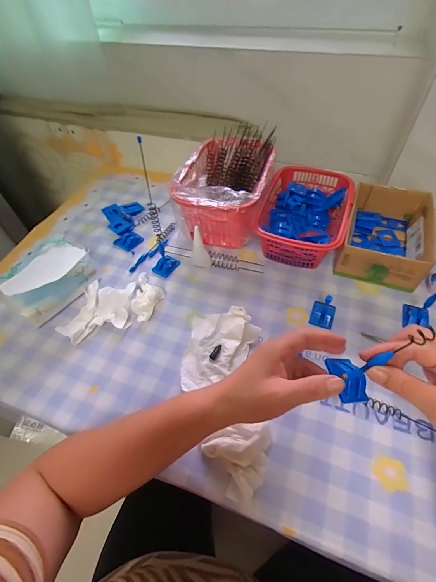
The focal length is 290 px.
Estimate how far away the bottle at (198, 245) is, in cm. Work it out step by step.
Edges: (194, 227), (210, 268)
Physical size ≈ 7.3 cm
Size in the image = √((210 − 194)² + (268 − 227)²) = 44 px
Depth = focal length × physical size ÷ size in the image = 290 × 7.3 ÷ 44 = 48.1 cm
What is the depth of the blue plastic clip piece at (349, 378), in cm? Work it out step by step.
Edges: (338, 358), (357, 403)
Physical size ≈ 4.8 cm
Size in the image = √((357 − 338)² + (403 − 358)²) = 49 px
Depth = focal length × physical size ÷ size in the image = 290 × 4.8 ÷ 49 = 28.4 cm
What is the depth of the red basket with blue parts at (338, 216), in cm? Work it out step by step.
Edges: (315, 168), (294, 266)
Physical size ≈ 18.6 cm
Size in the image = √((315 − 294)² + (266 − 168)²) = 100 px
Depth = focal length × physical size ÷ size in the image = 290 × 18.6 ÷ 100 = 53.9 cm
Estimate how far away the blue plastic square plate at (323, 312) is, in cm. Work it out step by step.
Edges: (328, 295), (319, 327)
Physical size ≈ 5.0 cm
Size in the image = √((328 − 319)² + (327 − 295)²) = 33 px
Depth = focal length × physical size ÷ size in the image = 290 × 5.0 ÷ 33 = 43.9 cm
